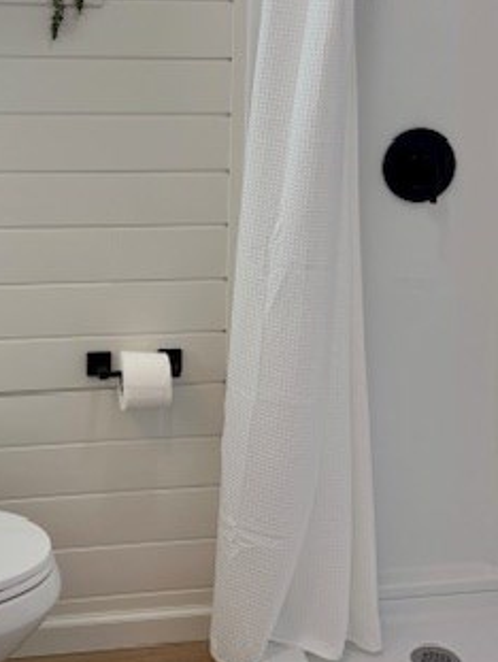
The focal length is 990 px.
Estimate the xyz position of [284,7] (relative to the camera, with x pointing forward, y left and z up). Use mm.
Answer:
(1995, -75, 666)

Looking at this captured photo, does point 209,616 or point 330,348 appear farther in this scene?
point 209,616

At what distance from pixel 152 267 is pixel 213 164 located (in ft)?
0.92

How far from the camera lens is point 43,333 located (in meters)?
2.30

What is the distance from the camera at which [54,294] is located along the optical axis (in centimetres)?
228

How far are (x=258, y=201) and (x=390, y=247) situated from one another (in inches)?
19.4

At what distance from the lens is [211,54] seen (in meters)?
2.21

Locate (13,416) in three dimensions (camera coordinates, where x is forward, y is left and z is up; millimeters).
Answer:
(2327, 551, -198)

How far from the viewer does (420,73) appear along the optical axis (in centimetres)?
236

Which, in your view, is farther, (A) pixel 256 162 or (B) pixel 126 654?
(B) pixel 126 654

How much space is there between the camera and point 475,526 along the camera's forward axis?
271 cm

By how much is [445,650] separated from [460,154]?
1.17 metres

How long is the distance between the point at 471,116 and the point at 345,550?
106 centimetres

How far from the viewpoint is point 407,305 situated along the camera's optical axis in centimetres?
250

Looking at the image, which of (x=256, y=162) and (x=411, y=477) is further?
(x=411, y=477)

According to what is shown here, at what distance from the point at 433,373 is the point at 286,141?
804 millimetres

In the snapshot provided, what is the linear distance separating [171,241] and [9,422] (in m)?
0.57

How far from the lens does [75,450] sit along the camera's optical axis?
7.84 ft

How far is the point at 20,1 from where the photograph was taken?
81.5 inches

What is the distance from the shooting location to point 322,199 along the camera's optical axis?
2.04 meters

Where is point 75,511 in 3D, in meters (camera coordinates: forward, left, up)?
(2.44, 0.42, -0.43)
